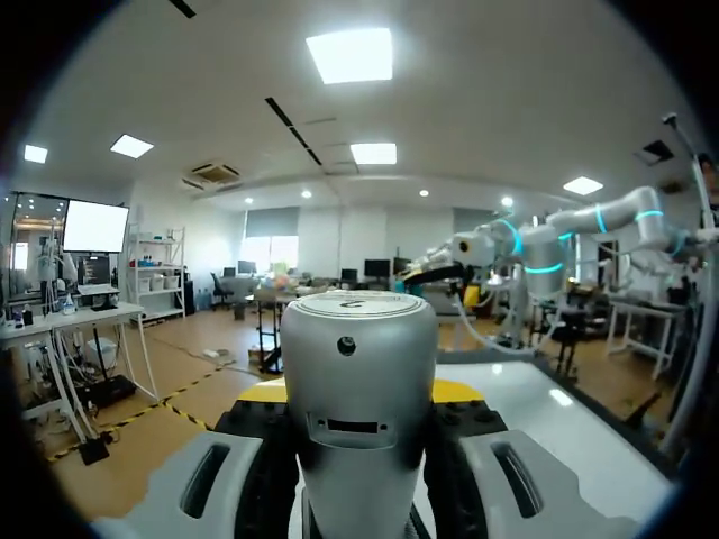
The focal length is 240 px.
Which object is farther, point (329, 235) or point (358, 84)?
point (329, 235)

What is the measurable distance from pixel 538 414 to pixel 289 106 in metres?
2.74

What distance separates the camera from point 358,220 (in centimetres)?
508.8

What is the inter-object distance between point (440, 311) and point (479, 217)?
437.1 centimetres

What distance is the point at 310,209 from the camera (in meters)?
5.04

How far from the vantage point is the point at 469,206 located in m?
4.88

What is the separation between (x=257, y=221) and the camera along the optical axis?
16.376 feet

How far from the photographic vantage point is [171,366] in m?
1.70

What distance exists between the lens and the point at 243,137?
7.554ft

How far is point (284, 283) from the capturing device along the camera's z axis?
2150mm

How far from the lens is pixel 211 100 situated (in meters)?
1.45

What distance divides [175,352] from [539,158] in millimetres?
5354

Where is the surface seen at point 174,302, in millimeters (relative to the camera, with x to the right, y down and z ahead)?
(-3811, 498, 3637)

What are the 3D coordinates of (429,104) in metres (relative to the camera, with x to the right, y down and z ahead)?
(0.638, -1.704, 1.831)

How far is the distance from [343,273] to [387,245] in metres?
1.12

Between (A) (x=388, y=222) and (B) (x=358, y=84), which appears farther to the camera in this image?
(A) (x=388, y=222)

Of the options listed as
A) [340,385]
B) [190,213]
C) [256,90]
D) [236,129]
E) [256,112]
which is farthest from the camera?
[190,213]

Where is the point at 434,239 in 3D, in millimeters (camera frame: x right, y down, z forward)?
(1536, -845, 5092)

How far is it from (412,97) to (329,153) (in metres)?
1.59

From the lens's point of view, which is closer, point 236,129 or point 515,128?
point 515,128

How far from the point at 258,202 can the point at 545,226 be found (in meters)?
5.37

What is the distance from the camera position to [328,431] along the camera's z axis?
6.6 centimetres

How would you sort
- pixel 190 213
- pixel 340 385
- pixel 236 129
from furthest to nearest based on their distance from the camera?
1. pixel 190 213
2. pixel 236 129
3. pixel 340 385
